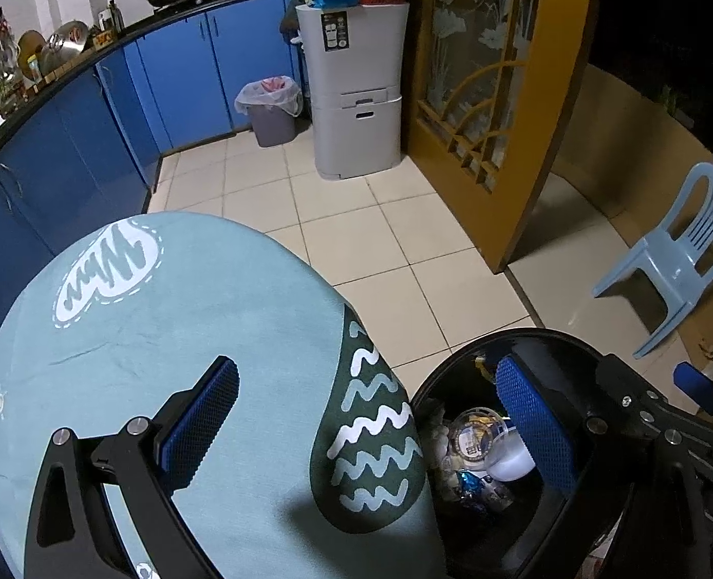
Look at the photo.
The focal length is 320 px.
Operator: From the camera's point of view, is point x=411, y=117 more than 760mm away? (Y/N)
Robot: Y
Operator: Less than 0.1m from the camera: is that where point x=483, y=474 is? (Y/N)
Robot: N
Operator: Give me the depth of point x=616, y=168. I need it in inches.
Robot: 37in or so.
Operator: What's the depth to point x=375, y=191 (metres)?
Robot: Its depth is about 1.17m.
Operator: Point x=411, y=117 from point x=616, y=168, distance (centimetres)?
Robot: Around 94cm.
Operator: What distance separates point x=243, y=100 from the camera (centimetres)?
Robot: Maybe 117cm.
